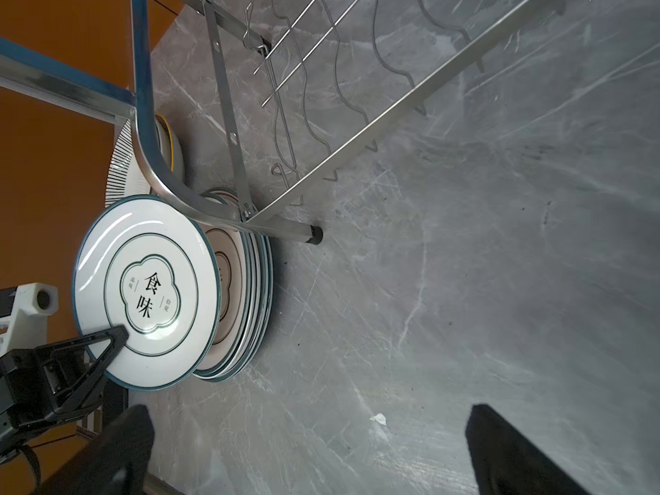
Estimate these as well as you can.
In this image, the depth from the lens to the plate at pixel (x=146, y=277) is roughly thirteen inches.
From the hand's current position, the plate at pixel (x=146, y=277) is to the left.
